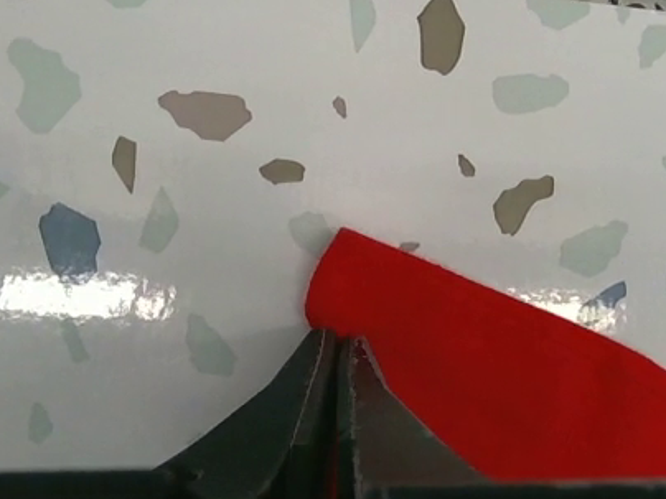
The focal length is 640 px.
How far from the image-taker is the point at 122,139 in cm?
15.1

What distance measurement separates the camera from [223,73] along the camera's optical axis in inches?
6.06

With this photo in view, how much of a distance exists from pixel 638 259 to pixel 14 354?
153 mm

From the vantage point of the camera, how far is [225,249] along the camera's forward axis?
15.2cm

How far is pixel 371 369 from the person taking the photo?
0.385 feet

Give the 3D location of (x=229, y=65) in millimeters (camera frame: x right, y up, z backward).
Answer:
(-24, 44, -154)

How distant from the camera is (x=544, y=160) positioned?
0.531ft

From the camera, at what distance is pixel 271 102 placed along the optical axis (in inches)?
6.10

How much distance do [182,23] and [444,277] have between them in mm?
87

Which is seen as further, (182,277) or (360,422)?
(182,277)

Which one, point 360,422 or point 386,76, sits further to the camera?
point 386,76

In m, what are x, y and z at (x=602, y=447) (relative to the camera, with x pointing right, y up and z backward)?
(0.067, -0.049, -0.155)

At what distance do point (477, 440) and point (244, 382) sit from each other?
0.057 meters

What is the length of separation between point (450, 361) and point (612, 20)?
100 millimetres

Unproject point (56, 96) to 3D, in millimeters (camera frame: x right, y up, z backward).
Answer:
(-63, 35, -150)

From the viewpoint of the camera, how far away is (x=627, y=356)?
0.515 feet

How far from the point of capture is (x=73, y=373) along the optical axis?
147 millimetres

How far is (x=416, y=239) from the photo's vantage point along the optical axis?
0.516ft

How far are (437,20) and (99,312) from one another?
10.8 cm

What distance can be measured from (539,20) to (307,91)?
64 millimetres
